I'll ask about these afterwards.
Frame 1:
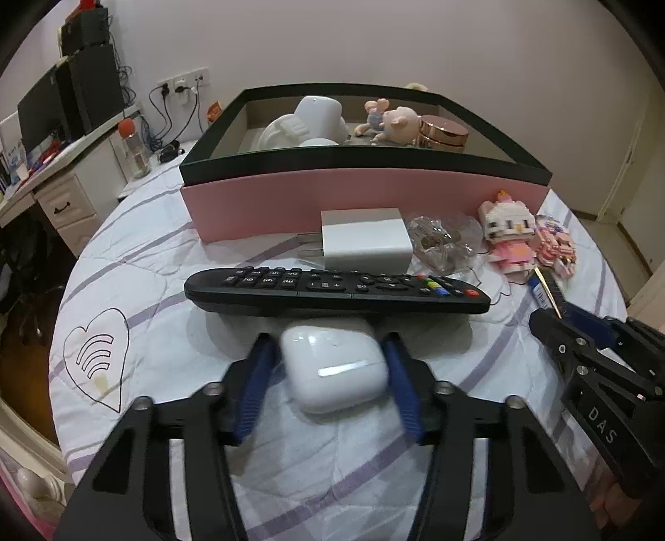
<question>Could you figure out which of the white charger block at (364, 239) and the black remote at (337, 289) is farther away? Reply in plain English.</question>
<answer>My answer is the white charger block.</answer>
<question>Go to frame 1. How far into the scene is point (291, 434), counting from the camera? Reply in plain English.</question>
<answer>Roughly 0.090 meters from the viewpoint.</answer>
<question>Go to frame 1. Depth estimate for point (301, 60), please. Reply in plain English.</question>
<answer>Its depth is about 0.765 meters.</answer>
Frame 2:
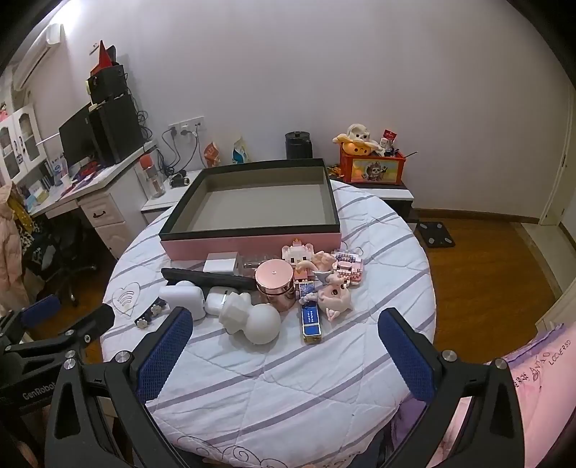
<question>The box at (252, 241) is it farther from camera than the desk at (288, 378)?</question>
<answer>Yes</answer>
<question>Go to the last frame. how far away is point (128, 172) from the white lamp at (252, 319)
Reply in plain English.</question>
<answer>I get 1.164 meters.</answer>
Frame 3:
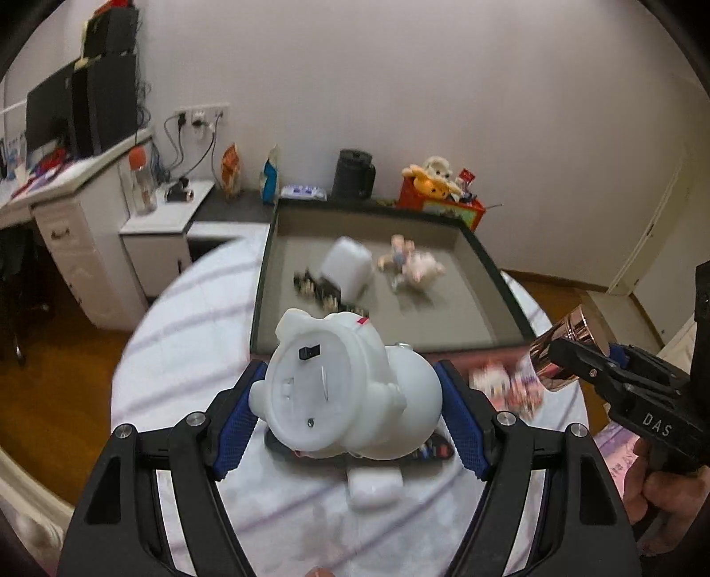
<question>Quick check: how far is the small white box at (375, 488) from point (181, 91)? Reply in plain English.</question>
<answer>Just about 1.291 meters.</answer>
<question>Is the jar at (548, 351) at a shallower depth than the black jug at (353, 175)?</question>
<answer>Yes</answer>
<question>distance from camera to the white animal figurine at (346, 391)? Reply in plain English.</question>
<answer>I'd estimate 0.074 meters.</answer>
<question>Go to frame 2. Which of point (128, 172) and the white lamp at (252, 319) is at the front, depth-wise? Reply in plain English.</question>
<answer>the white lamp at (252, 319)</answer>
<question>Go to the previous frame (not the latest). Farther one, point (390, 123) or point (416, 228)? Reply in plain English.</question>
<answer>Probably point (416, 228).</answer>
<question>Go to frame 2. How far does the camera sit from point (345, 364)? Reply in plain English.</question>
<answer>About 0.208 meters from the camera.</answer>
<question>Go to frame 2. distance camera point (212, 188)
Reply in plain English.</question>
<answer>Roughly 0.496 meters.</answer>
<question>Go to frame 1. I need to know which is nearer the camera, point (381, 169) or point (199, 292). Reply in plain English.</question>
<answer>It's point (199, 292).</answer>
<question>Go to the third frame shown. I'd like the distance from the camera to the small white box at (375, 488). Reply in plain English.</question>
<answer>That's 0.163 meters.</answer>
